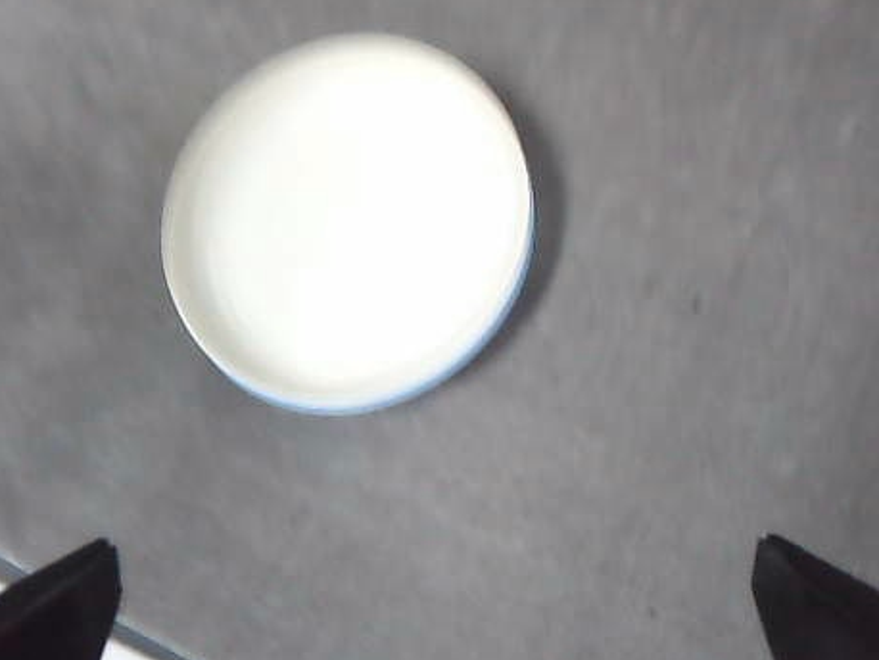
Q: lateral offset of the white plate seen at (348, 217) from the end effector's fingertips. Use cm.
4.9 centimetres to the left
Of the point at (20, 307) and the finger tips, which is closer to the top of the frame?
the point at (20, 307)
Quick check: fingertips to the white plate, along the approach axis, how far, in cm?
37.2 centimetres
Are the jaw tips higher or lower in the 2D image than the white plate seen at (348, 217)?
lower
